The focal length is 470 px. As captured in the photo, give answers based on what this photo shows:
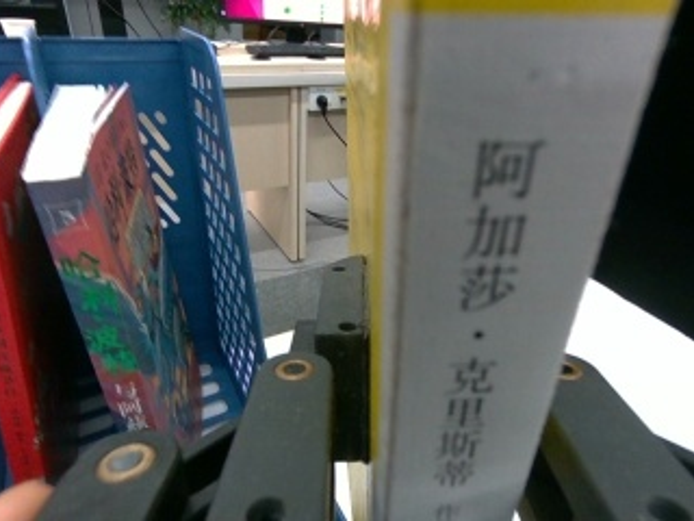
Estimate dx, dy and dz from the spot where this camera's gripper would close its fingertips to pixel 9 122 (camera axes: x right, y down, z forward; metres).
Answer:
(-0.152, -0.064, 0.084)

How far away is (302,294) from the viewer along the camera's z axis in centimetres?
170.1

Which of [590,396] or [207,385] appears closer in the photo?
[590,396]

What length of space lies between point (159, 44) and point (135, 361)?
0.708 ft

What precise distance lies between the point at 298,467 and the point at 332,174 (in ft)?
5.77

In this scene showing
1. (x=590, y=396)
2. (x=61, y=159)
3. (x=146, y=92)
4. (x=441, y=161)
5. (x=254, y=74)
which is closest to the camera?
(x=441, y=161)

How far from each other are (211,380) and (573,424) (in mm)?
385

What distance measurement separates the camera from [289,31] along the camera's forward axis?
1.91 meters

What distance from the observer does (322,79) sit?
1.55 m

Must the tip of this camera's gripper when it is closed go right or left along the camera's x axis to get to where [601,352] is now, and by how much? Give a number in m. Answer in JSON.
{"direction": "right", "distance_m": 0.248}

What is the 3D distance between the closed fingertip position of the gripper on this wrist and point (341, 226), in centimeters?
204.3

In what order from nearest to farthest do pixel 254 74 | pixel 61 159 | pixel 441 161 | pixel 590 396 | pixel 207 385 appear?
pixel 441 161 < pixel 590 396 < pixel 61 159 < pixel 207 385 < pixel 254 74

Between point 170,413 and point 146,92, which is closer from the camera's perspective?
point 170,413

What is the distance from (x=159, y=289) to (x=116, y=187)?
0.293 feet

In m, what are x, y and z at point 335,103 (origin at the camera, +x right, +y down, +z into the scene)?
(-0.039, -0.534, 1.599)

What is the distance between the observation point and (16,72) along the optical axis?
0.28m

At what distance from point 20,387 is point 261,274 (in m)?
1.62

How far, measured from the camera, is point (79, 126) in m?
0.20

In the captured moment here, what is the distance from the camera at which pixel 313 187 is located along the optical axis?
97.94 inches

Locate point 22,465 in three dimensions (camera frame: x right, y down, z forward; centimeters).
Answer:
(-13.8, 8.7, 20.4)

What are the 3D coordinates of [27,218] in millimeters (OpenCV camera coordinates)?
(-137, -18, 206)

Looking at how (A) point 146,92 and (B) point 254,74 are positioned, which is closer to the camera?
(A) point 146,92

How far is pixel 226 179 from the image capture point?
28.1 cm

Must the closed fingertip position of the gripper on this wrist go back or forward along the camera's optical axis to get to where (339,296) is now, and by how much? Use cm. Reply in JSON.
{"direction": "back", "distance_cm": 2.1}

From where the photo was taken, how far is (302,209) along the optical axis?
5.903ft

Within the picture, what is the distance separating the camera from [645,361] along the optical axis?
46.1cm
